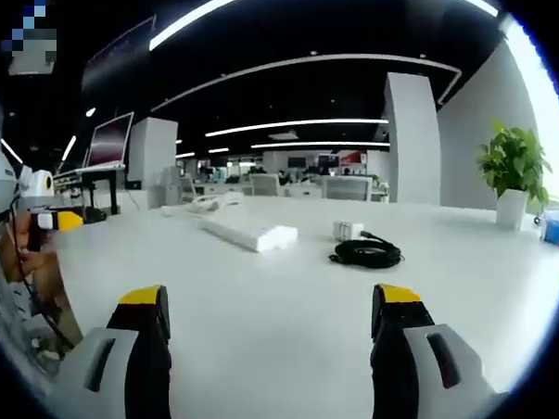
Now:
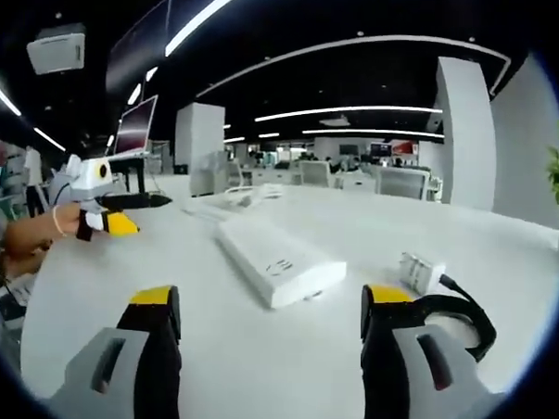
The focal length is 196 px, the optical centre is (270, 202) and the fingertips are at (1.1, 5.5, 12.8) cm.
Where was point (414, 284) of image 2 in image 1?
[343, 238]
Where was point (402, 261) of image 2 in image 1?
[334, 227]
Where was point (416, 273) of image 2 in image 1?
[343, 231]
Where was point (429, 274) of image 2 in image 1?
[350, 230]
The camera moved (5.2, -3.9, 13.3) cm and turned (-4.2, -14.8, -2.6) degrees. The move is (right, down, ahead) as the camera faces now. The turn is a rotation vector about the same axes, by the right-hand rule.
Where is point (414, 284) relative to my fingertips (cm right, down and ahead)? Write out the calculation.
Match in image 1: (343, 238)
Lens distortion: too large to triangulate
Estimated depth ~ 15.3 cm
Right of the camera ~ 15.4 cm
Down from the camera ~ 8.7 cm
From the fingertips = (right, down, depth) - fingertips = (15.4, 8.7, 15.3) - (1.1, 5.5, 12.8) = (14.3, 3.2, 2.5) cm
Between the fingers? no
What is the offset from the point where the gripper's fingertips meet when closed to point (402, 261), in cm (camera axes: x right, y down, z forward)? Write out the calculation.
Match in image 1: (334, 227)
Lens distortion: too large to triangulate
Estimated depth ~ 18.2 cm
Right of the camera ~ 15.4 cm
Down from the camera ~ 6.9 cm
From the fingertips = (right, down, depth) - fingertips = (15.4, 6.9, 18.2) - (1.1, 5.5, 12.8) = (14.3, 1.4, 5.4) cm
Between the fingers? no
